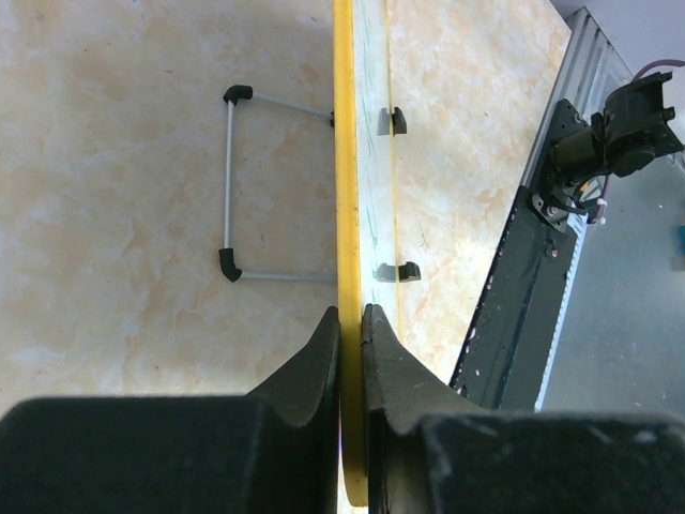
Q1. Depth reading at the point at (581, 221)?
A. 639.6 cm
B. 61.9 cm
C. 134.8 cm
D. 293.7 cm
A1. B

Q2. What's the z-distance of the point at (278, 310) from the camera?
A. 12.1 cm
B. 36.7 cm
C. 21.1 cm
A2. B

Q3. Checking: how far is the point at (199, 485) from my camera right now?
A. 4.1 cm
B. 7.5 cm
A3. A

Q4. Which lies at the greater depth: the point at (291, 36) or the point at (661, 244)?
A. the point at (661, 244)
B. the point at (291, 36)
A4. A

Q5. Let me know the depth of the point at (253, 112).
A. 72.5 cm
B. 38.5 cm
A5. B

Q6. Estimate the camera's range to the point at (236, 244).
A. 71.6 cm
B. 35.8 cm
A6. B

